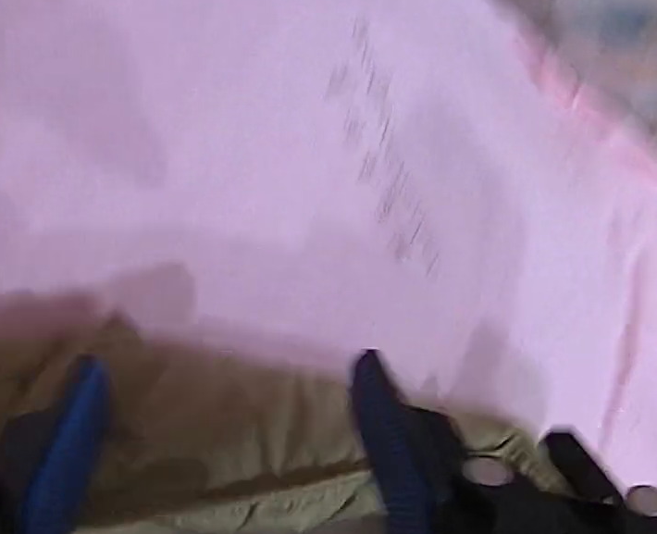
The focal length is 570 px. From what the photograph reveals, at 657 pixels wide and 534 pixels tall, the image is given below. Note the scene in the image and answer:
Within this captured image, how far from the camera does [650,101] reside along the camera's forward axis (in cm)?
40.3

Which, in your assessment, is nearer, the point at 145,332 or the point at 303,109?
the point at 145,332

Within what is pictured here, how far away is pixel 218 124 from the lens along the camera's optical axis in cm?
18.4

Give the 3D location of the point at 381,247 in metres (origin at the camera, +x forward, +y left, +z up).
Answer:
(0.229, -0.021, 0.008)

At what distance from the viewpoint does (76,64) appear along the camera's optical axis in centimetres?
15.4

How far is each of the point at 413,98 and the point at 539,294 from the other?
0.464 feet

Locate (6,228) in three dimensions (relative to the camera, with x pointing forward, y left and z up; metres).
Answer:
(0.139, 0.088, 0.010)

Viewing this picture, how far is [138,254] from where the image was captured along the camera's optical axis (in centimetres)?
16.4

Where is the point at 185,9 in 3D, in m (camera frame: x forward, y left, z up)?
(0.179, 0.048, 0.089)

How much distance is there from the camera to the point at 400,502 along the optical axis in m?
0.087

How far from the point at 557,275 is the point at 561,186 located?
62mm

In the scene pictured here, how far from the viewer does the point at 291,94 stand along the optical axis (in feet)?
0.668

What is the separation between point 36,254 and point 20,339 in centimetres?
2.4

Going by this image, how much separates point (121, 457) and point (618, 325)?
41.0 centimetres

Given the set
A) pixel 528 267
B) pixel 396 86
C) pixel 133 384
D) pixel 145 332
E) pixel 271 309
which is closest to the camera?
pixel 133 384

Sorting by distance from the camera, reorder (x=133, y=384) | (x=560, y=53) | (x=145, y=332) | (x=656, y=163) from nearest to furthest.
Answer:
(x=133, y=384) → (x=145, y=332) → (x=560, y=53) → (x=656, y=163)

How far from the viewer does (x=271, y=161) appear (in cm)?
19.7

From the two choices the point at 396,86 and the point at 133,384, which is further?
the point at 396,86

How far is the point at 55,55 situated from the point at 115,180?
44mm

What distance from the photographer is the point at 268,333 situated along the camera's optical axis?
19.1 centimetres

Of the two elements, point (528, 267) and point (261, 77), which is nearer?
point (261, 77)

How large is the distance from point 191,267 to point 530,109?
25.3cm

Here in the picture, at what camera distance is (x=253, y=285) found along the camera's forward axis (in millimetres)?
189
